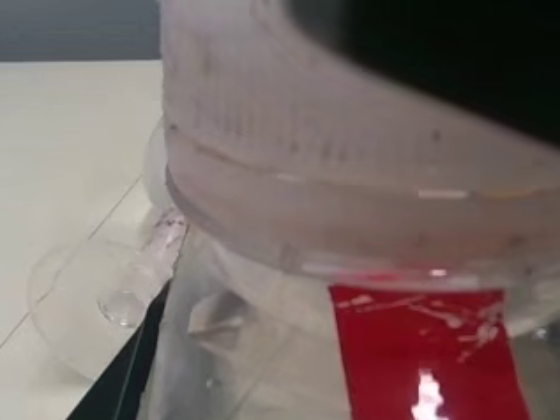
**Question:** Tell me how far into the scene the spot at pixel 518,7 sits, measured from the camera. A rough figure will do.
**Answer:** 6 cm

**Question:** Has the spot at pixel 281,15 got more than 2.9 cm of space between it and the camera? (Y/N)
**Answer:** Y

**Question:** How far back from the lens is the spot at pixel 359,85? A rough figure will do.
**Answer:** 7 cm

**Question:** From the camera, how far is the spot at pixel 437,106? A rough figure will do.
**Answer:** 7 cm

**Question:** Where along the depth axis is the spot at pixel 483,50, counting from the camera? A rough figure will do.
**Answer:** 6 cm

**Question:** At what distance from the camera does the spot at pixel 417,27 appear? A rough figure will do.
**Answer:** 6 cm

